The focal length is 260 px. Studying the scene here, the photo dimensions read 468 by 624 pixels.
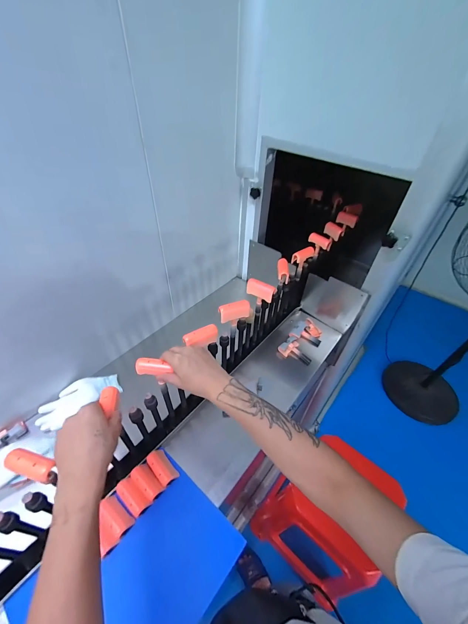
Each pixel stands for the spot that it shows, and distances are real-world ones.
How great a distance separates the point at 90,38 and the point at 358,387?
213.3cm

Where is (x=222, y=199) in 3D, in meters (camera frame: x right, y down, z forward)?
(-0.042, -0.404, 0.931)

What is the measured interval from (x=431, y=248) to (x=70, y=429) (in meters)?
1.479

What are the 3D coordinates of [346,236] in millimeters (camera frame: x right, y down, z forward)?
(536, -358, 1234)

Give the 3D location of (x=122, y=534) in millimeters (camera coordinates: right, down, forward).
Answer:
(-216, 431, 502)

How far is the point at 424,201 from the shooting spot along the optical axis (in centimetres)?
59.3

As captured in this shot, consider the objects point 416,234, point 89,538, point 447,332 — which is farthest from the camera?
point 447,332

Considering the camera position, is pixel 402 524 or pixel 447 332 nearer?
pixel 402 524

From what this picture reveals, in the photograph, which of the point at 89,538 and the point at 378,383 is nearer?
the point at 89,538

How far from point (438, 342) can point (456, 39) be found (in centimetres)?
157.8

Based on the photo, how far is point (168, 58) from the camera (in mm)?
697

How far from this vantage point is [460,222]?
0.982 meters

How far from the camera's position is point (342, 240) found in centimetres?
126.8

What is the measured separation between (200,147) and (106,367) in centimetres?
75.6

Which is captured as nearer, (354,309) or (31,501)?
(31,501)

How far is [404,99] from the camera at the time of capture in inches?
22.33

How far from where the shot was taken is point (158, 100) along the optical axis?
2.510ft

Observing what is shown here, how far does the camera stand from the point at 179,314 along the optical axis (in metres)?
0.983

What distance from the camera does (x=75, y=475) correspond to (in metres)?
0.316

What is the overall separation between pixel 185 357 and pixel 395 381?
171.5 centimetres

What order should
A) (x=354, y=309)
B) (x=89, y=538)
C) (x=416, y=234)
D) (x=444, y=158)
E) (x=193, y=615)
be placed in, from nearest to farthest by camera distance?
(x=89, y=538)
(x=193, y=615)
(x=444, y=158)
(x=416, y=234)
(x=354, y=309)

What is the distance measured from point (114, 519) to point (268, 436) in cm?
37.6

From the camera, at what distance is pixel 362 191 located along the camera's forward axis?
1013 millimetres
